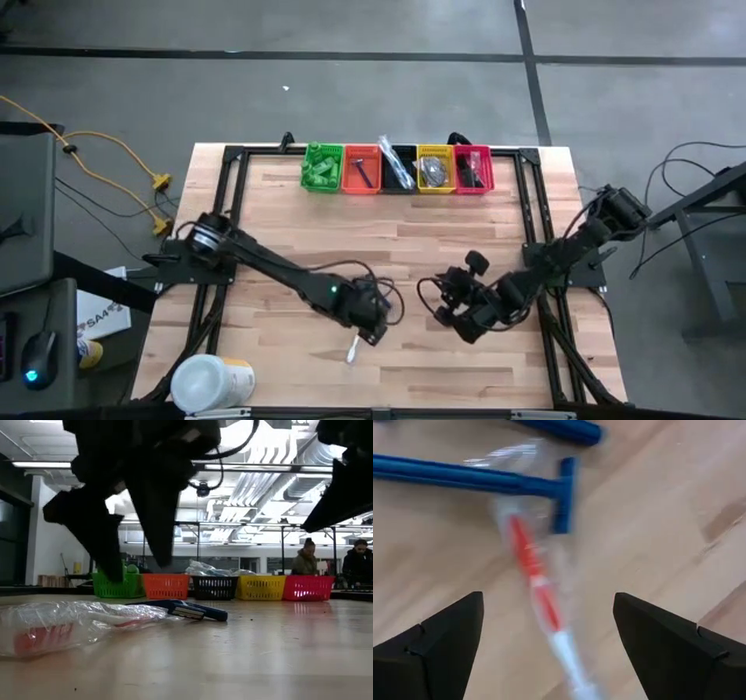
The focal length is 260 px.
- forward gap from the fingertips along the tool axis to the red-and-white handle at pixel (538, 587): 1.6 inches.
